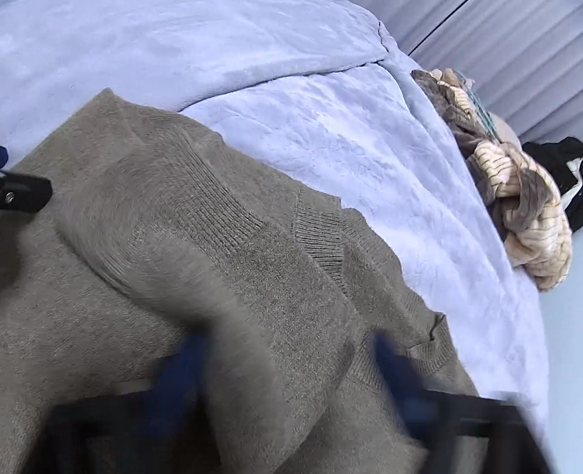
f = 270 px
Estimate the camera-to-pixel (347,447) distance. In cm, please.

9.9

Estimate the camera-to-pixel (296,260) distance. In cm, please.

13.5

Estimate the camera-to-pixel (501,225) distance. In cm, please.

39.1

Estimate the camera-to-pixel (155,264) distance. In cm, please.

9.9

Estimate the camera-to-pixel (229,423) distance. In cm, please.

7.9

